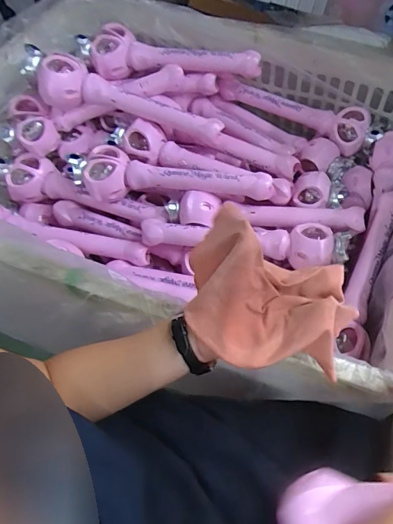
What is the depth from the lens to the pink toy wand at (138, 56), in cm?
75.3
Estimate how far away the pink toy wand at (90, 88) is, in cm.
71.5
